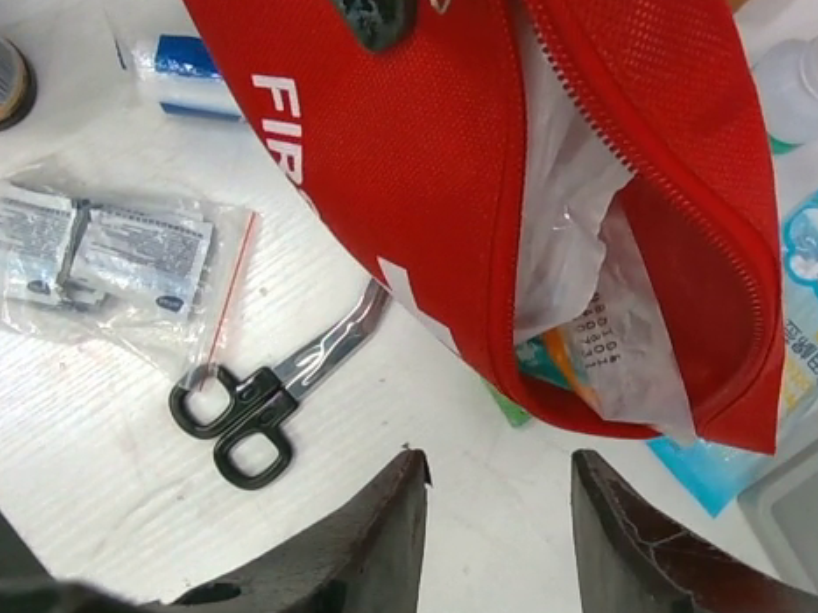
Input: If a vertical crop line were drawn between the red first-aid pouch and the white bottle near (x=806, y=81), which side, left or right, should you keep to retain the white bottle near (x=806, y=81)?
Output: Right
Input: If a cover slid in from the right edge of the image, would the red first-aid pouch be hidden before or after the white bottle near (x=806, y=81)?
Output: After
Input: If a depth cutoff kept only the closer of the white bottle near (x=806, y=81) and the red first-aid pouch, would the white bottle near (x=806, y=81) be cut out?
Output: Yes
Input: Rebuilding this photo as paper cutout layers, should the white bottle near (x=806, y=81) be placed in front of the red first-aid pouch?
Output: No
